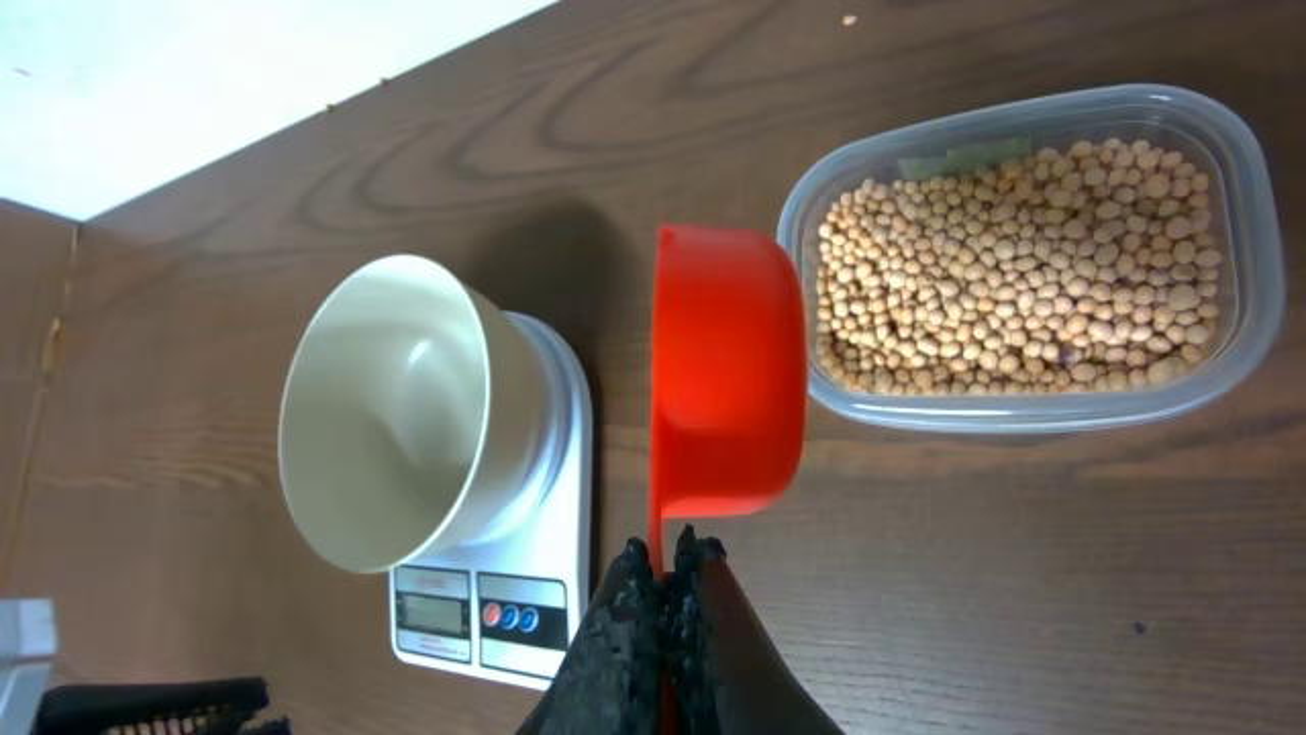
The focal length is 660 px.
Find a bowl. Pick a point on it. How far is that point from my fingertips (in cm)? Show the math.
Where the fingertips would meet: pixel (645, 607), depth ≈ 9.5 cm
Bowl: pixel (1168, 115), depth ≈ 22.3 cm
Ahead = object depth - fingertip depth = 22.3 - 9.5 = 12.8 cm
Right of the fingertips ≈ 17.8 cm
Down from the fingertips ≈ -12.0 cm
Distance = sqrt(ahead^2 + right^2 + down^2) = sqrt(12.8^2 + 17.8^2 + (-12.0)^2) = 25.0 cm
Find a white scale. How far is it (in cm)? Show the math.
Pixel: (486, 595)
Opposite edges: (451, 671), (585, 380)
Span in the image = sqrt((585 - 451)^2 + (671 - 380)^2) = 320 px
Physical span ≈ 19.6 cm
Distance = focal length * physical span / span in the image = 660 * 19.6 / 320 = 40.4 cm
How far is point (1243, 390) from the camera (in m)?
0.250
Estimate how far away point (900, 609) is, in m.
0.296
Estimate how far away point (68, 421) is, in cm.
78.2
